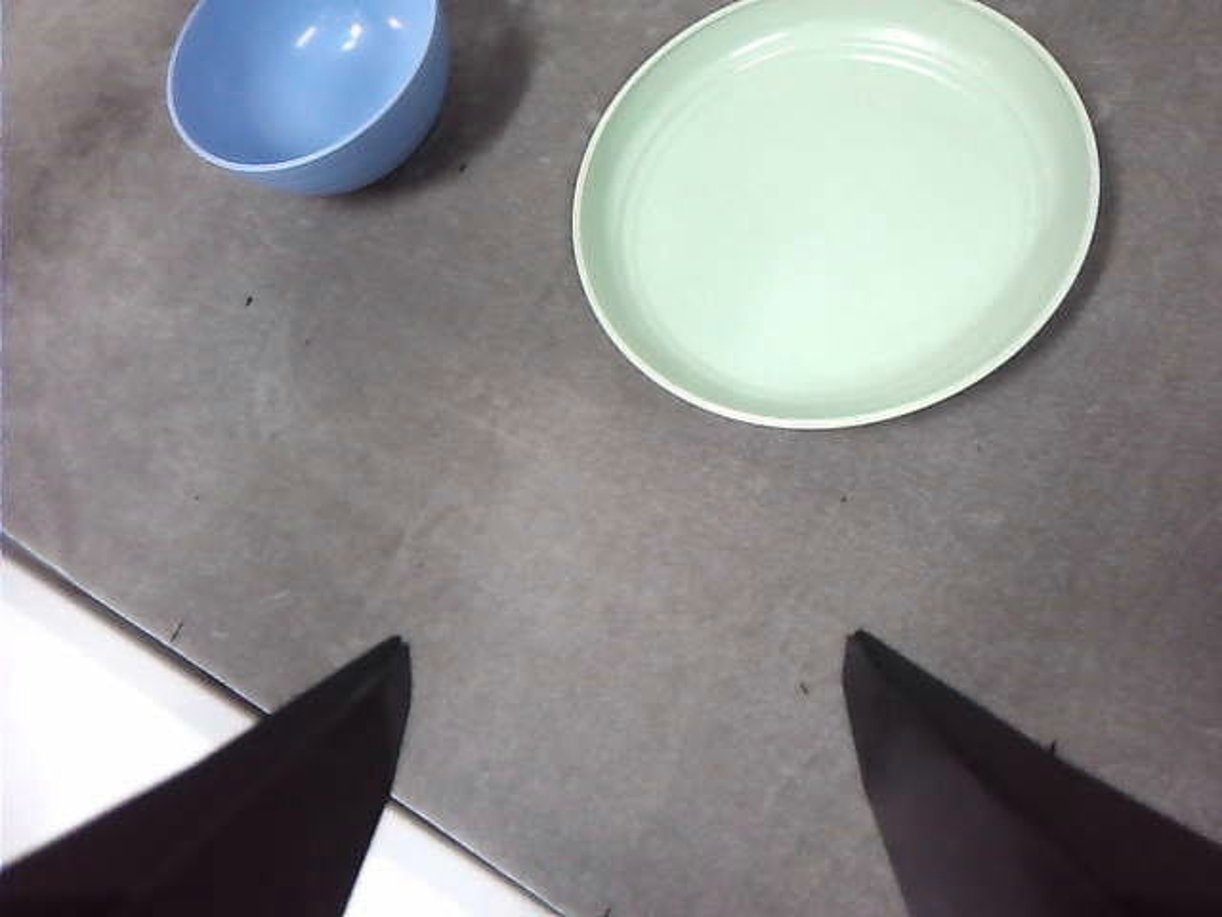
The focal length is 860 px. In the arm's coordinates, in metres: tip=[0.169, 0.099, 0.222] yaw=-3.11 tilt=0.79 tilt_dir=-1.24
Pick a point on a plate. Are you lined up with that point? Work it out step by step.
Plate: pixel (837, 199)
Spot straight below the gripper: (785, 741)
Offset right in the image ≈ 0.036 m
Offset up in the image ≈ 0.215 m
Image right, in the arm's axes = (cos(yaw), sin(yaw)) = (cos(-3.11), sin(-3.11)) = (-1.000, -0.032)
Image up, in the arm's axes = (-sin(yaw), cos(yaw)) = (0.032, -1.000)
Move = offset right · image right + offset up · image up = 0.036 · (-1.000, -0.032) + 0.215 · (0.032, -1.000) = (-0.029, -0.216) m
Goal = tip + move = (0.169, 0.099) + (-0.029, -0.216) = (0.140, -0.117) m
Length of the move = √((-0.029)² + (-0.216)²) = 0.218 m
Lined up (within 0.02 m)? 0.218 ≥ 0.02, so no
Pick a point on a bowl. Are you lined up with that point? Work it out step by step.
Bowl: pixel (306, 85)
Spot straight below the gripper: (785, 741)
Offset right in the image ≈ -0.219 m
Offset up in the image ≈ 0.319 m
Image right, in the arm's axes = (cos(yaw), sin(yaw)) = (cos(-3.11), sin(-3.11)) = (-1.000, -0.032)
Image up, in the arm's axes = (-sin(yaw), cos(yaw)) = (0.032, -1.000)
Move = offset right · image right + offset up · image up = -0.219 · (-1.000, -0.032) + 0.319 · (0.032, -1.000) = (0.229, -0.312) m
Goal = tip + move = (0.169, 0.099) + (0.229, -0.312) = (0.398, -0.213) m
Length of the move = √(0.229² + (-0.312)²) = 0.387 m
Lined up (within 0.02 m)? 0.387 ≥ 0.02, so no
